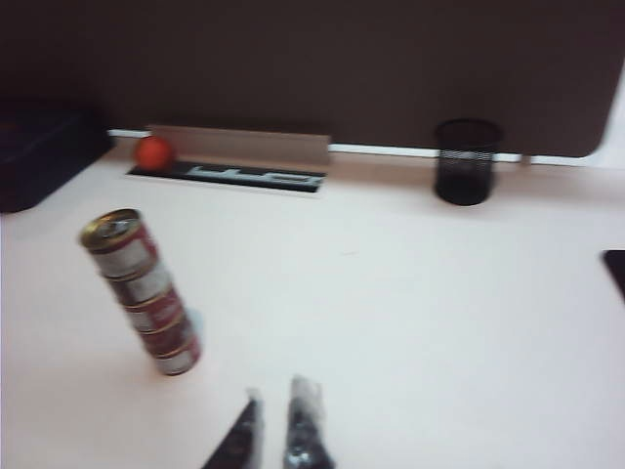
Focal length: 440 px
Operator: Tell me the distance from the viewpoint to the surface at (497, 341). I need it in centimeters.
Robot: 47.1cm
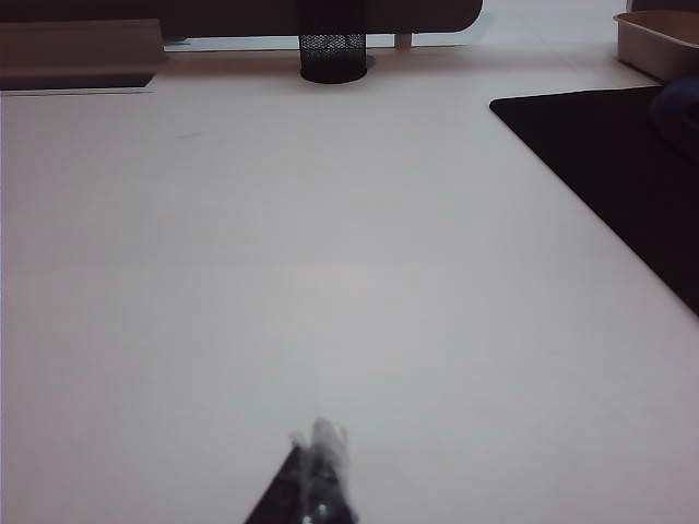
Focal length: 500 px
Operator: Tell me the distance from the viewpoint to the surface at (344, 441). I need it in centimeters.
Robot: 23.2cm
